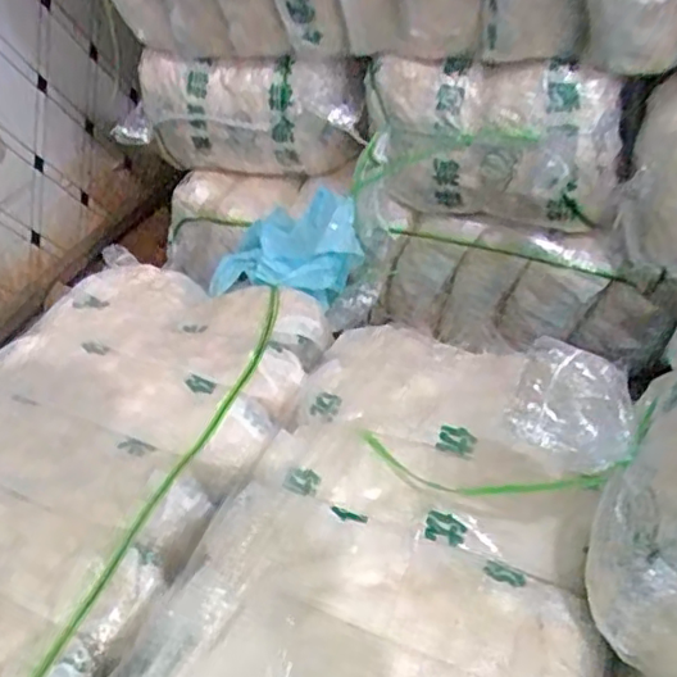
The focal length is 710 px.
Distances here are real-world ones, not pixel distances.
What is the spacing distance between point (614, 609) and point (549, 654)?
68mm

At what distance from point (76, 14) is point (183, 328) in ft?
1.945

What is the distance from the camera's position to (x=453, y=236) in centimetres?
76.4

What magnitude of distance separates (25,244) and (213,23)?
19.32 inches

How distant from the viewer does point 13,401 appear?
59.6cm

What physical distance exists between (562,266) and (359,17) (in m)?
0.323

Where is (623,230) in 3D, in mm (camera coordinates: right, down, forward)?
(282, -107, 705)

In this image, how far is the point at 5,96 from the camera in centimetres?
95.4

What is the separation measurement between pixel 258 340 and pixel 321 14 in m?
0.322

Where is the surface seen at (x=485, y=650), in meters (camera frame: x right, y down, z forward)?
(0.088, 0.188, 0.428)

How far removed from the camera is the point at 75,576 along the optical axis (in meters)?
0.477

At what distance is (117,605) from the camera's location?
0.462m

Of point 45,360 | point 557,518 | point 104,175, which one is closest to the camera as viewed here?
point 557,518

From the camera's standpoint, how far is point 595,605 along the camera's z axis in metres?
0.395

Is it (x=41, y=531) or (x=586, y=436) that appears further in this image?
(x=41, y=531)

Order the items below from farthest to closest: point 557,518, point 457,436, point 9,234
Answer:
1. point 9,234
2. point 457,436
3. point 557,518

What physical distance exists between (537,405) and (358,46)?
49.9cm

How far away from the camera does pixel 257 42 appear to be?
2.395ft

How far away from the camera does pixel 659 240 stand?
25.63 inches

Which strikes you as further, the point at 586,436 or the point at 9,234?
the point at 9,234

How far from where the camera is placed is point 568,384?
356 millimetres

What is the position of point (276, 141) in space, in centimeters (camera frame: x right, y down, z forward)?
(-6.9, -21.8, 78.7)
